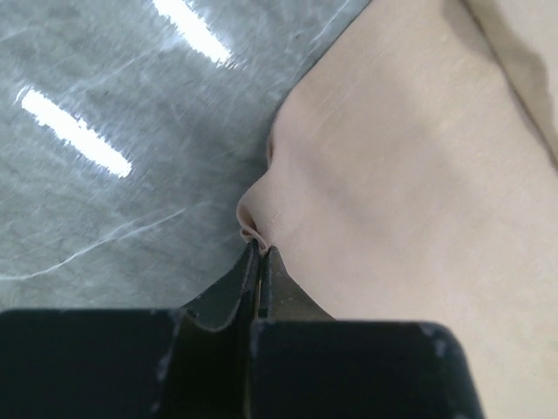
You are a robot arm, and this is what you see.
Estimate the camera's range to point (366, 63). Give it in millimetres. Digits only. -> 171
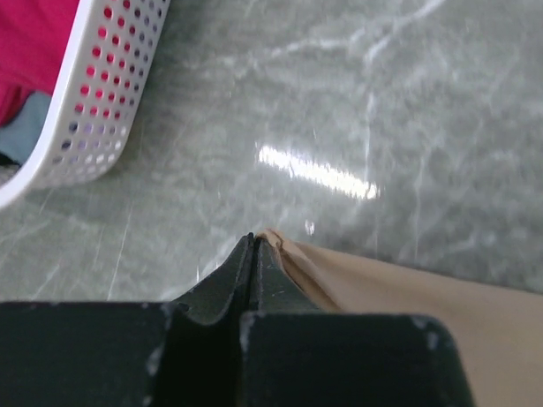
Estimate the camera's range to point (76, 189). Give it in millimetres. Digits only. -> 293
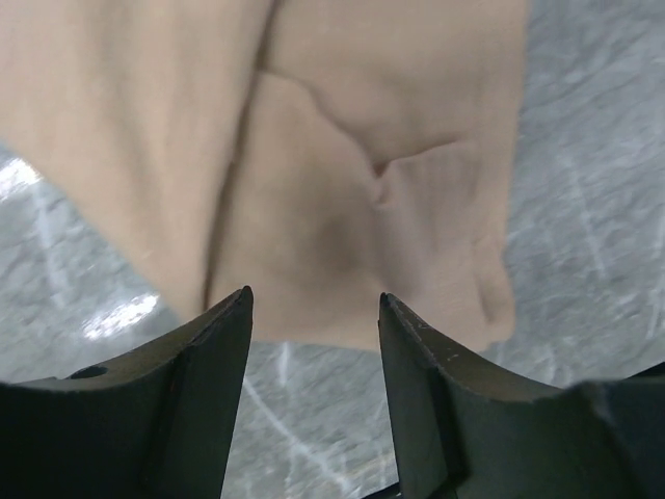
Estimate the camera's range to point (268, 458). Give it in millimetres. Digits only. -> 243
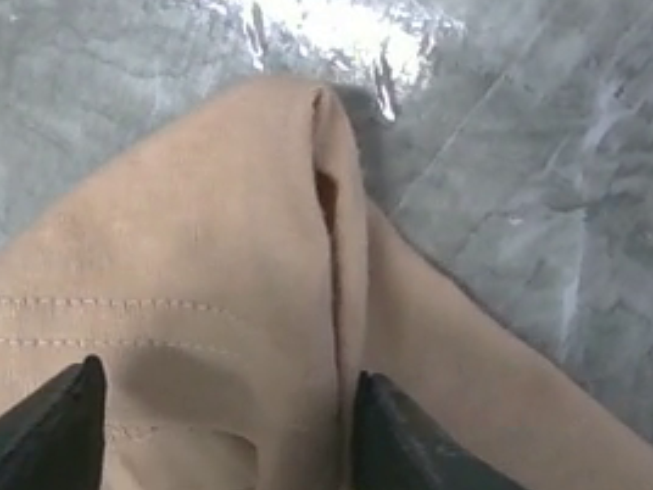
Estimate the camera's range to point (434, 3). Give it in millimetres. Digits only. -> 151
